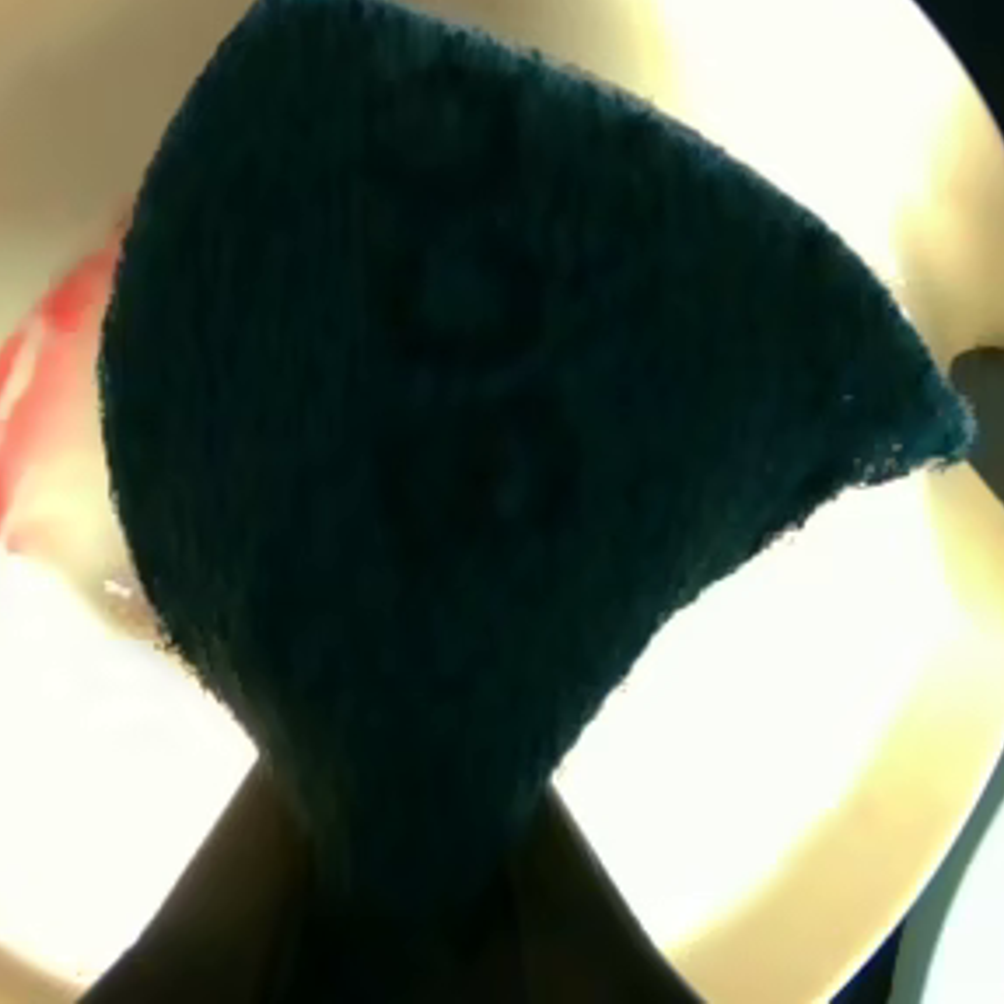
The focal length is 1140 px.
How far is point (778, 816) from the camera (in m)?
0.181
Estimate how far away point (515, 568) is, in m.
0.070
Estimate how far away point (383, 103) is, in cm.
7.1
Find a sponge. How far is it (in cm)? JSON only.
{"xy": [505, 358], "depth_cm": 6.9}
